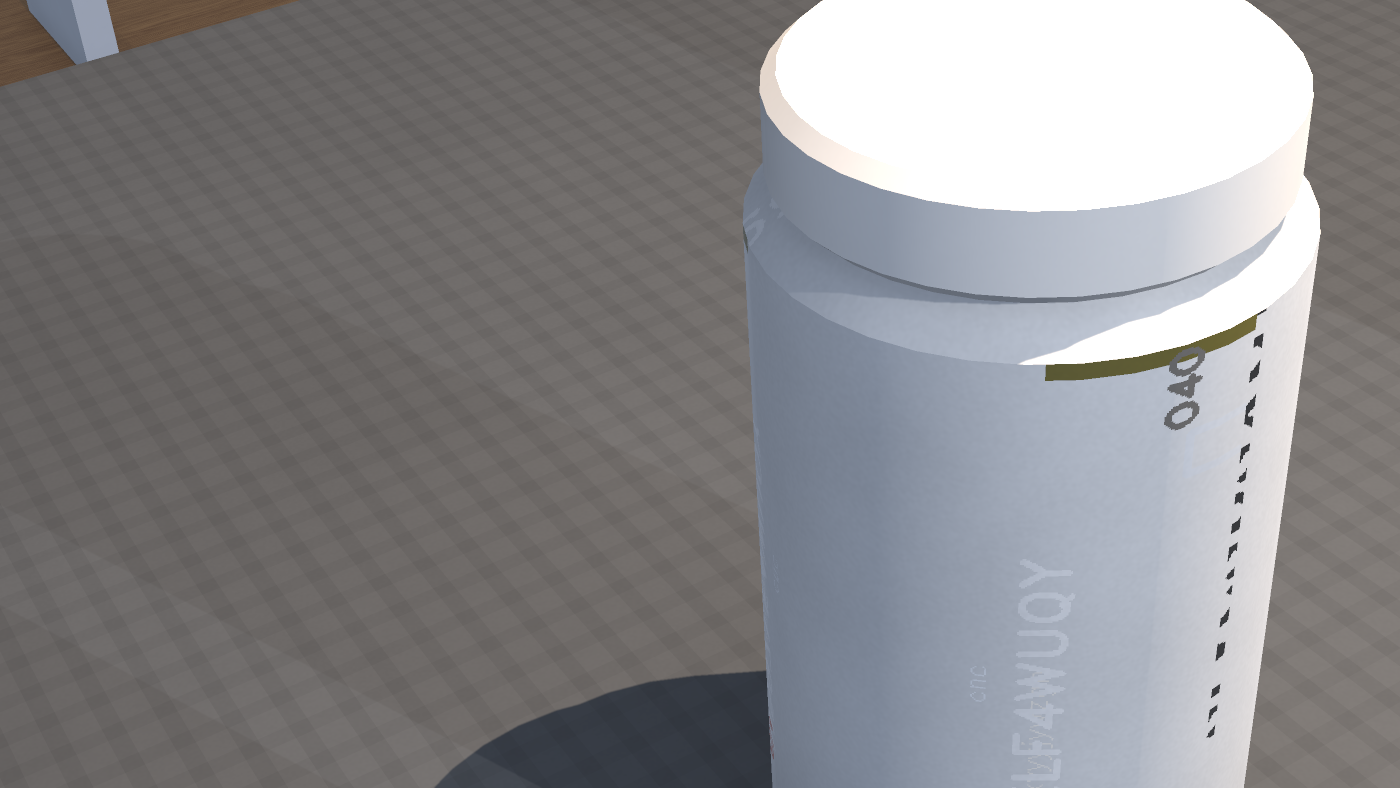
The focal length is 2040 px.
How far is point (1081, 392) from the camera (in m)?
0.228
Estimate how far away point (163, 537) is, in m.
0.386
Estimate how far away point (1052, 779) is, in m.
0.264
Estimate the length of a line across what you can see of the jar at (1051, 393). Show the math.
Real span ≈ 6.7 cm
Opposite edges: (752, 393), (1297, 393)
Apparent span = 1297 - 752 = 545 px
